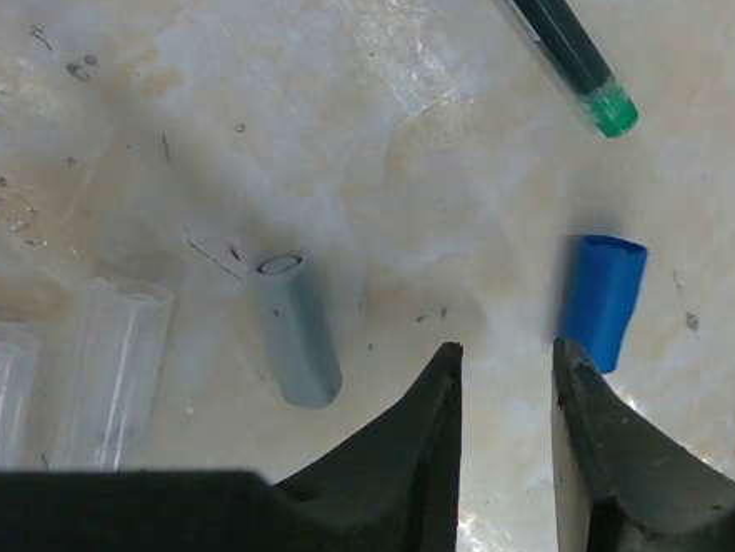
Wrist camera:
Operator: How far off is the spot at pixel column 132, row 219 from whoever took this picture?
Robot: The depth of the spot at pixel column 132, row 219 is 5.5 in.
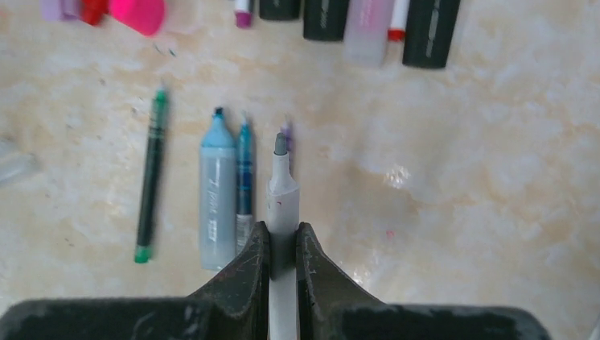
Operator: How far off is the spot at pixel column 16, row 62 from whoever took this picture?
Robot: The depth of the spot at pixel column 16, row 62 is 9.6 in.
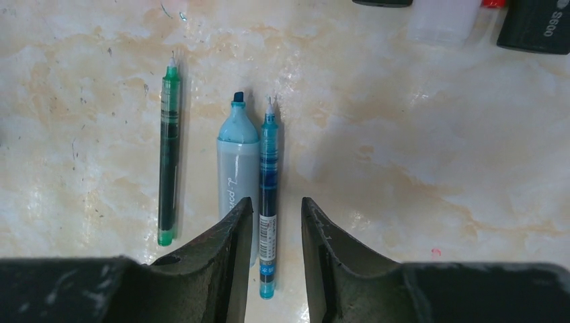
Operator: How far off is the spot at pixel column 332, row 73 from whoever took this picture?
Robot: The depth of the spot at pixel column 332, row 73 is 5.4 in.
